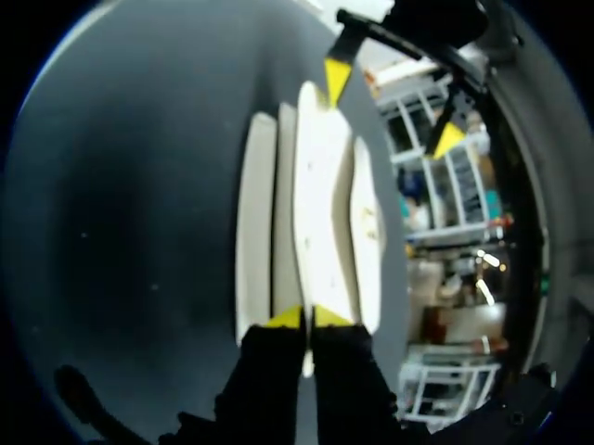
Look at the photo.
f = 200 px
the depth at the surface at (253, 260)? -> 13.0 cm
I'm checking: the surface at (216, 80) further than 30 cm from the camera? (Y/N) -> N
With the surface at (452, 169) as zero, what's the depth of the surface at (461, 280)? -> 81.1 cm
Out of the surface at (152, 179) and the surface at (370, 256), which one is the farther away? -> the surface at (370, 256)
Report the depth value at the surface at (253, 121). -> 14.7 cm
